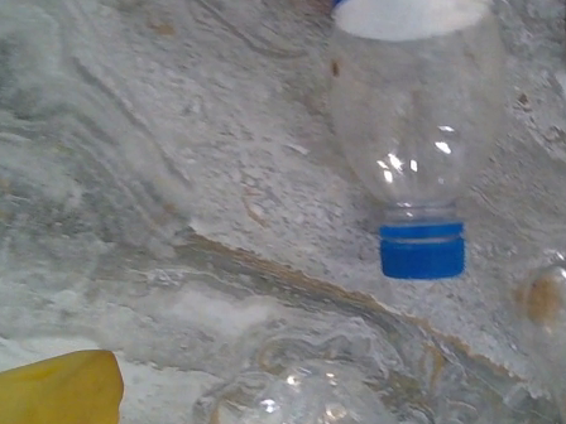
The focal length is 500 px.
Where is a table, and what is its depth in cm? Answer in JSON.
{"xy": [125, 139], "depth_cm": 17.4}
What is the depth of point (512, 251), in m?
0.227
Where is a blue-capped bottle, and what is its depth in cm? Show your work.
Position in the image: (413, 101)
Endpoints: (331, 83), (503, 80)
Span in the image = √((503 − 331)² + (83 − 80)²) = 172 px
Actual span ≈ 6.0 cm
Depth = focal length × actual span ÷ span in the image = 500 × 6.0 ÷ 172 = 17.4 cm
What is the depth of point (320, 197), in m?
0.197
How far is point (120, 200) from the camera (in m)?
0.172
